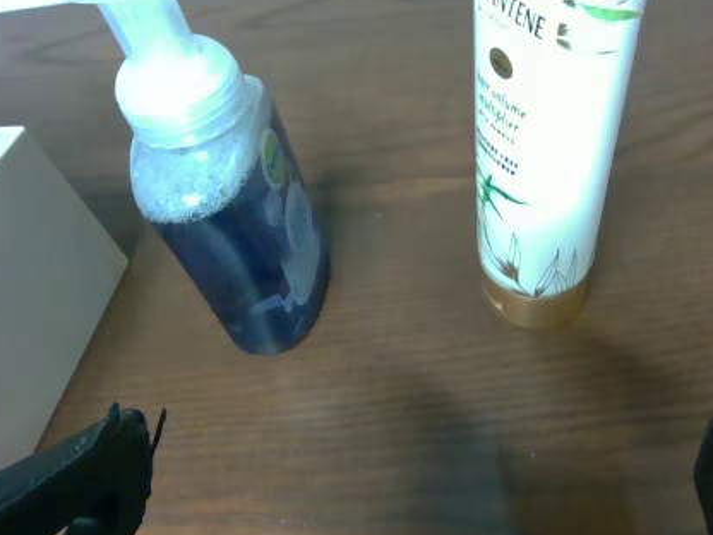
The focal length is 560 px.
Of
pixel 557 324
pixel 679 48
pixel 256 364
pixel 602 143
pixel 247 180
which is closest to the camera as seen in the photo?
pixel 602 143

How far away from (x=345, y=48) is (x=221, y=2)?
6.60 inches

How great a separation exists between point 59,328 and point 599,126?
25.1cm

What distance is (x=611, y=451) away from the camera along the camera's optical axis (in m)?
0.202

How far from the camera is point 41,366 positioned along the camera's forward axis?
10.47 inches

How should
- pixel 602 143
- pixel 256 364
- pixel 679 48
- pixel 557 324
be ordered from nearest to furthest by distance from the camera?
pixel 602 143 → pixel 557 324 → pixel 256 364 → pixel 679 48

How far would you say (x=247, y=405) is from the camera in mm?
250

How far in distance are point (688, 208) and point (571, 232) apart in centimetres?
11.8

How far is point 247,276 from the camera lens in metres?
0.225

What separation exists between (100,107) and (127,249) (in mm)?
168

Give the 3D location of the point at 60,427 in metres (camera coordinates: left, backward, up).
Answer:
(0.130, -0.264, -0.071)

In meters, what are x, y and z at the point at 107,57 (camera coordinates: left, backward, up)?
(0.208, -0.491, 0.178)

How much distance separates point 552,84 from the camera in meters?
0.149

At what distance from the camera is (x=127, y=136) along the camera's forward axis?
1.331ft

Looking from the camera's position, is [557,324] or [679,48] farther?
[679,48]

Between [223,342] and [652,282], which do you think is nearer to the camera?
[652,282]

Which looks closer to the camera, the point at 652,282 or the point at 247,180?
the point at 247,180

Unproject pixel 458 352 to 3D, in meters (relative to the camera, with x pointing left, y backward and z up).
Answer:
(-0.046, -0.244, -0.038)

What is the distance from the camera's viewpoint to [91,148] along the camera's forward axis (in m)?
0.405

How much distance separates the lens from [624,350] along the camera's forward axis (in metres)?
0.226

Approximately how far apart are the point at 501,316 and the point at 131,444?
7.33 inches

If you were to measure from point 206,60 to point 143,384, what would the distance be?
15.5 centimetres

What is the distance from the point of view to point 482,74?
0.168m
